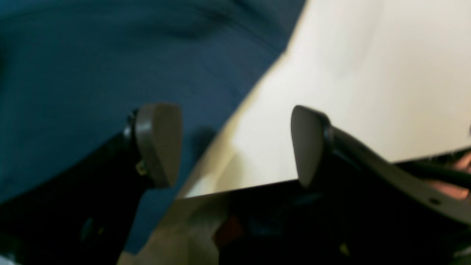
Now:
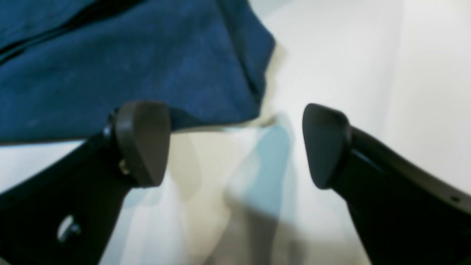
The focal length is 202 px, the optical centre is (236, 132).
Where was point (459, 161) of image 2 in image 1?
out of view
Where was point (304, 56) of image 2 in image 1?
out of view
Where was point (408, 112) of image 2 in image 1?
out of view
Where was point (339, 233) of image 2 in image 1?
[372, 16]
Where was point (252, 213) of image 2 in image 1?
out of view
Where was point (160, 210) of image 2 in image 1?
out of view
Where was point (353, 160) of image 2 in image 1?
on the gripper
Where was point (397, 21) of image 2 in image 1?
out of view
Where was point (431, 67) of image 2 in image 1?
out of view
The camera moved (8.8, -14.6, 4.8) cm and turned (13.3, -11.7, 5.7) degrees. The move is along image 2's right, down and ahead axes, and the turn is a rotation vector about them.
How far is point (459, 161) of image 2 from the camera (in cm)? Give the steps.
Same point in image 1: out of view, so can't triangulate
Estimated depth: about 14.6 cm
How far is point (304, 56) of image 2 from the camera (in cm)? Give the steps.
Same point in image 1: out of view, so can't triangulate
Estimated depth: about 13.9 cm
